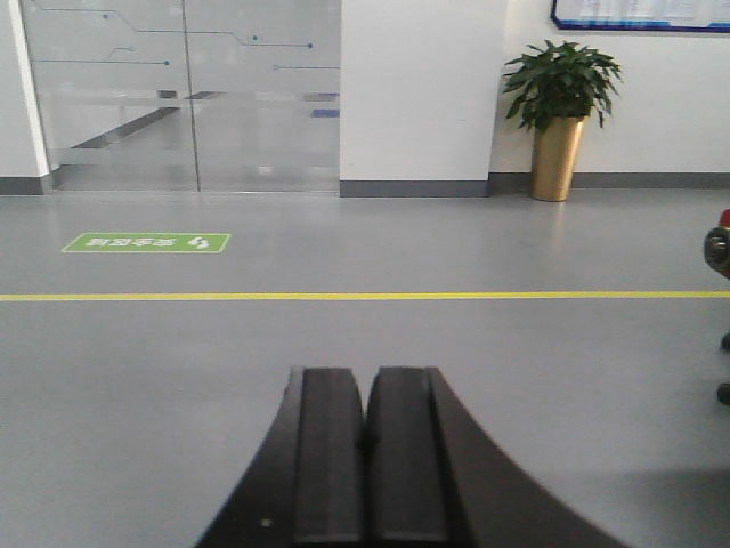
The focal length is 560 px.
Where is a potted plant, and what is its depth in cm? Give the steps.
Location: (561, 82)
Edges: (532, 175), (572, 42)
Span in pixels = √((572 − 532)² + (175 − 42)²) = 139 px
True span ≈ 80.3 cm
Depth = focal length × true span ÷ span in pixels = 560 × 80.3 ÷ 139 = 323.5 cm
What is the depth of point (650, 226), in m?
3.067
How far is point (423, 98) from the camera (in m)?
3.424
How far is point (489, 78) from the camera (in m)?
3.405
